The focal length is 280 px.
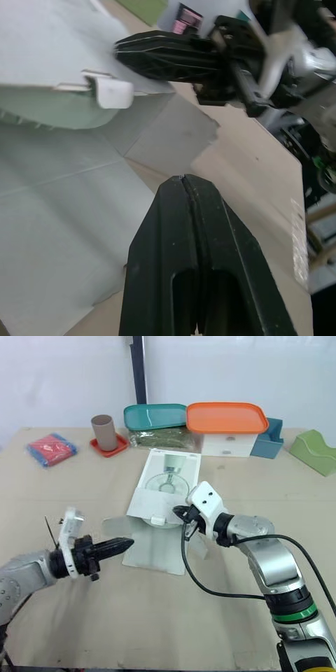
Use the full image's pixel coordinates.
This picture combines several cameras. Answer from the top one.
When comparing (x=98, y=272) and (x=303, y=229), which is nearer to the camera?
(x=98, y=272)

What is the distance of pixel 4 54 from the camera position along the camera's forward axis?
0.108m

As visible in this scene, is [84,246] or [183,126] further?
[183,126]

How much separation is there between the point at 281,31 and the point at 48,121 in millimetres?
162

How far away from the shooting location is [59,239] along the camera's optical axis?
16.1 centimetres

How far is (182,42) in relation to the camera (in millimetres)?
199

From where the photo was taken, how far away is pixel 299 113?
0.856 feet

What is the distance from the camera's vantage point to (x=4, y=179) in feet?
0.539

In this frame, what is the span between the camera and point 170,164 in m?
0.272

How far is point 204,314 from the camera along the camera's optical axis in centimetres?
6.1

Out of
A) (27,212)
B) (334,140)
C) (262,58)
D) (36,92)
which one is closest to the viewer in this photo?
(36,92)

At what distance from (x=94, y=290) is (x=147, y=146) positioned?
0.438ft

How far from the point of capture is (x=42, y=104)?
0.425ft

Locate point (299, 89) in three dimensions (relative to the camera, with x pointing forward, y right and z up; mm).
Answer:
(235, 114, 68)

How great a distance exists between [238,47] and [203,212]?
0.544 feet

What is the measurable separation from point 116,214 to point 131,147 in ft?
0.236

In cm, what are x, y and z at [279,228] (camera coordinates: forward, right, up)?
(37.0, 15.1, -8.3)
